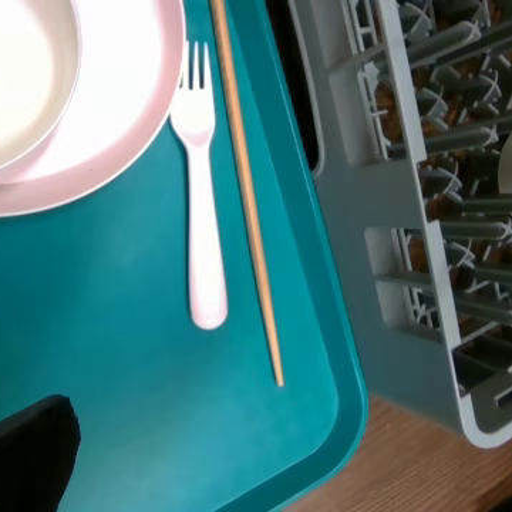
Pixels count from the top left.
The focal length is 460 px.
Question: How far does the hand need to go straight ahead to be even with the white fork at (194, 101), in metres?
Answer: The white fork at (194, 101): 0.198 m.

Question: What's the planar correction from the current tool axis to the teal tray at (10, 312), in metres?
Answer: To line the gripper up with the teal tray at (10, 312) in its own frame, it should move 0.145 m to the left and 0.055 m down.

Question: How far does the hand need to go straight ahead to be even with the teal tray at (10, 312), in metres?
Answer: The teal tray at (10, 312): 0.125 m.

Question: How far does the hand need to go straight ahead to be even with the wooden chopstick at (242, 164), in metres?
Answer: The wooden chopstick at (242, 164): 0.199 m.

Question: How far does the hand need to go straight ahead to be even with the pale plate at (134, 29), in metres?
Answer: The pale plate at (134, 29): 0.198 m.

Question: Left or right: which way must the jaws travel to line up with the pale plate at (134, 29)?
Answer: Left, no doubt.

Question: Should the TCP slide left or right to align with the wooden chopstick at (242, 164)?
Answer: Left, judging by the image.

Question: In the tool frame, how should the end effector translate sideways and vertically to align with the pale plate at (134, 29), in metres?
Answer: Go 0.086 m to the left and 0.074 m up.

